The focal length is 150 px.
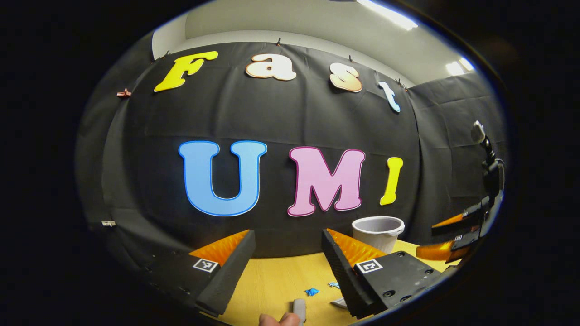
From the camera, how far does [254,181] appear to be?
487mm

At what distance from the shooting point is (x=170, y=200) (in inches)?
16.57

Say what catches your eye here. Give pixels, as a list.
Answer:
- dustpan [337, 302]
- bin [378, 231]

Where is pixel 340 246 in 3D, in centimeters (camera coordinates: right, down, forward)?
(4.3, 7.7, 10.1)

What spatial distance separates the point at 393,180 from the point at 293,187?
0.560 metres

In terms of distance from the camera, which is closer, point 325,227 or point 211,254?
point 211,254

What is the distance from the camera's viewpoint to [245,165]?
1.569 ft

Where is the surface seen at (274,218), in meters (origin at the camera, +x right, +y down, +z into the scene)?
(-0.060, 0.224, 0.520)

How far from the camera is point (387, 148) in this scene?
2.054ft

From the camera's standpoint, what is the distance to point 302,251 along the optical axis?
21.89 inches

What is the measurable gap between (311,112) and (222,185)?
0.457 metres

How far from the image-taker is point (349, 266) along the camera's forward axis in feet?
0.223

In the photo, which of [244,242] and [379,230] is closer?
[244,242]

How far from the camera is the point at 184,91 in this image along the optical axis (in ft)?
1.343

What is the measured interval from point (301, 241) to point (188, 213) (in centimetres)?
48.7

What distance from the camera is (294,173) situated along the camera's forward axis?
52.8 centimetres

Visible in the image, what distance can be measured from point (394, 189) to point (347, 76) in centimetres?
73.4

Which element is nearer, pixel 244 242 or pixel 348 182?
pixel 244 242
